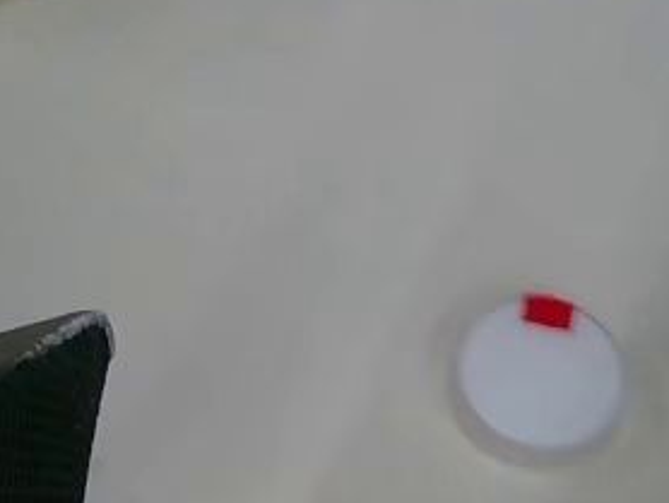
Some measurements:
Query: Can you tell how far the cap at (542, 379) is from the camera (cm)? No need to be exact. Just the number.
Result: 21
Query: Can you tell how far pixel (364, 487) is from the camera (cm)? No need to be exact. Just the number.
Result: 20
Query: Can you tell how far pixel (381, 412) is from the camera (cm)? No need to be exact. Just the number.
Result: 21
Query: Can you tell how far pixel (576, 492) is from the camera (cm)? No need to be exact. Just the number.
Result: 20
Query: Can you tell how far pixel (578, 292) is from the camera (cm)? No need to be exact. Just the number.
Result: 23
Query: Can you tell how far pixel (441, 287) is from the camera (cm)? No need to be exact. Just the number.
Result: 23
